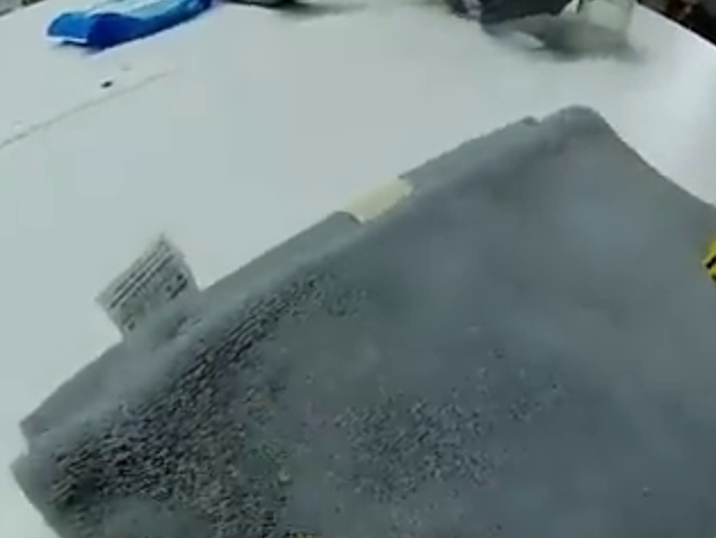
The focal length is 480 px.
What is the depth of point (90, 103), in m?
0.299
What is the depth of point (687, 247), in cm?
19.7
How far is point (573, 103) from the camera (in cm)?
32.8
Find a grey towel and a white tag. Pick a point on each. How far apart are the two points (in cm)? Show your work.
Grey towel: pixel (484, 388), depth ≈ 13.8 cm
White tag: pixel (158, 276), depth ≈ 13.9 cm
Gap in the image plane ≈ 10.3 cm
Depth gap = 13.9 − 13.8 = 0.1 cm
Total distance = √(gap in the image plane² + depth gap²) = √(10.3² + 0.1²) = 10.3 cm
